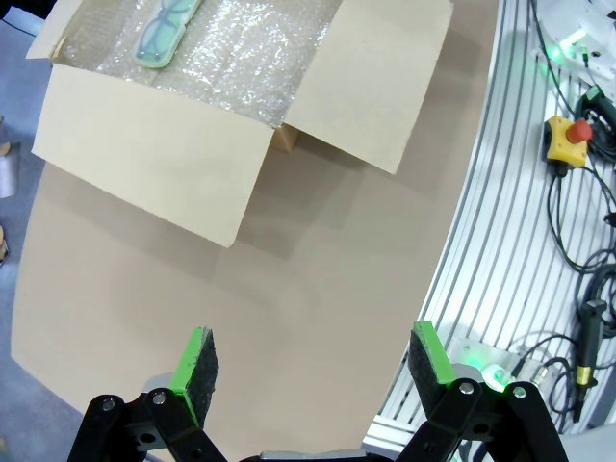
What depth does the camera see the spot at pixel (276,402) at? 40.8 centimetres
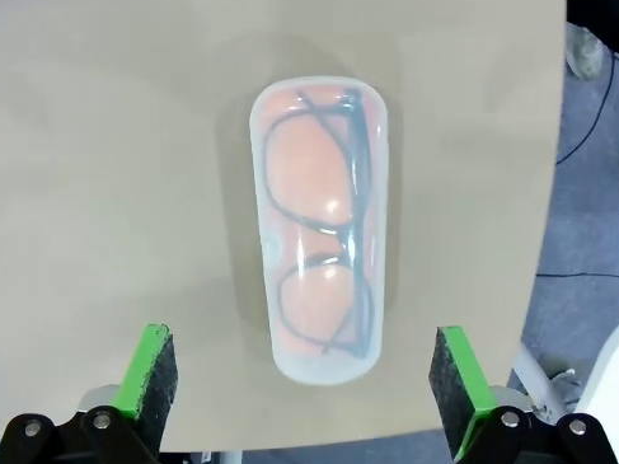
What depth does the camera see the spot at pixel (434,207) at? 24.1 centimetres
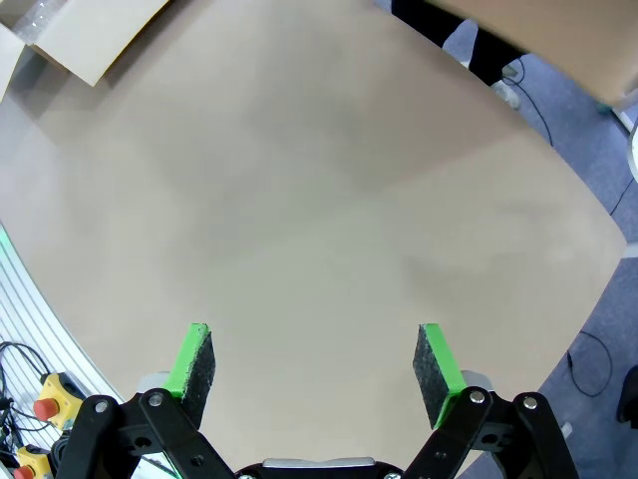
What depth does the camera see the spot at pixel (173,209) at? 39.4 centimetres
